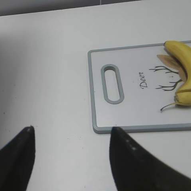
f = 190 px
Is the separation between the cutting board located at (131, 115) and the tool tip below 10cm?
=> no
